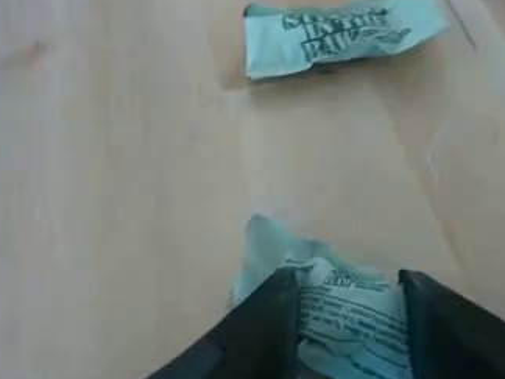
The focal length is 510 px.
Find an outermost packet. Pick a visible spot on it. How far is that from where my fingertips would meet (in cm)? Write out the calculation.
Where the fingertips would meet: pixel (352, 294), depth ≈ 11.0 cm
Outermost packet: pixel (298, 38), depth ≈ 14.0 cm
Forward = object depth - fingertip depth = 14.0 - 11.0 = 3.0 cm
Right of the fingertips ≈ -1.2 cm
Down from the fingertips ≈ -6.6 cm
Total distance = √(forward² + right² + down²) = √(3.0² + (-1.2)² + (-6.6)²) = 7.3 cm
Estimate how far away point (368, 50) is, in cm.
14.1
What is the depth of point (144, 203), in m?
0.124
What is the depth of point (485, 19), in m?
0.157
